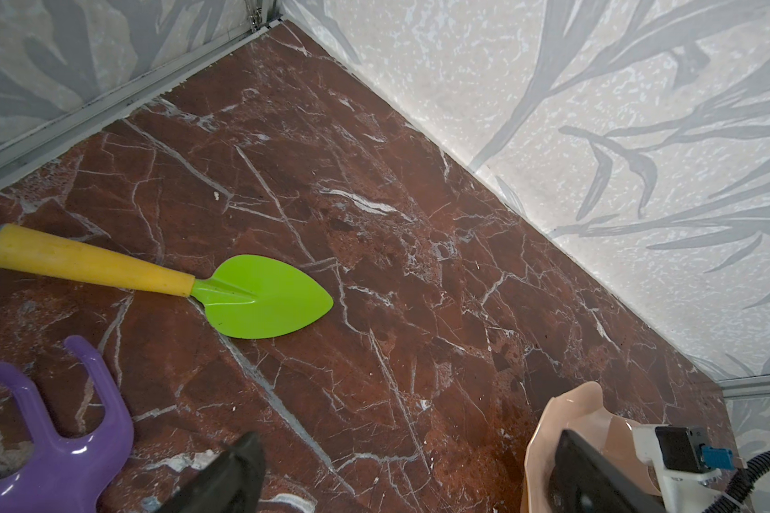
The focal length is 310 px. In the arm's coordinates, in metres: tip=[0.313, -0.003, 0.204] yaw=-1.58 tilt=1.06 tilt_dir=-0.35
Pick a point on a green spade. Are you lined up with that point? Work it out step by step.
Green spade: pixel (265, 296)
Spot straight below the gripper: (279, 453)
Gap right in the picture ≈ -0.035 m
Gap up in the picture ≈ 0.115 m
Picture right, in the arm's axes = (cos(yaw), sin(yaw)) = (cos(-1.58), sin(-1.58)) = (-0.009, -1.000)
Picture up, in the arm's axes = (-sin(yaw), cos(yaw)) = (1.000, -0.009)
Move = gap right * picture right + gap up * picture up = -0.035 * (-0.009, -1.000) + 0.115 * (1.000, -0.009) = (0.115, 0.034) m
Goal = tip + move = (0.313, -0.003) + (0.115, 0.034) = (0.428, 0.031) m
Distance to move = sqrt(0.115^2 + 0.034^2) = 0.120 m
Lined up (within 0.02 m)? 0.120 >= 0.02, so no
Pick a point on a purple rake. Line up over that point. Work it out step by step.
Purple rake: pixel (52, 480)
Spot straight below the gripper: (279, 453)
Gap right in the picture ≈ -0.123 m
Gap up in the picture ≈ -0.012 m
Picture right, in the arm's axes = (cos(yaw), sin(yaw)) = (cos(-1.58), sin(-1.58)) = (-0.009, -1.000)
Picture up, in the arm's axes = (-sin(yaw), cos(yaw)) = (1.000, -0.009)
Move = gap right * picture right + gap up * picture up = -0.123 * (-0.009, -1.000) + (-0.012) * (1.000, -0.009) = (-0.011, 0.123) m
Goal = tip + move = (0.313, -0.003) + (-0.011, 0.123) = (0.302, 0.120) m
Distance to move = sqrt((-0.011)^2 + 0.123^2) = 0.123 m
Lined up before moving (within 0.02 m)? 0.123 >= 0.02, so no
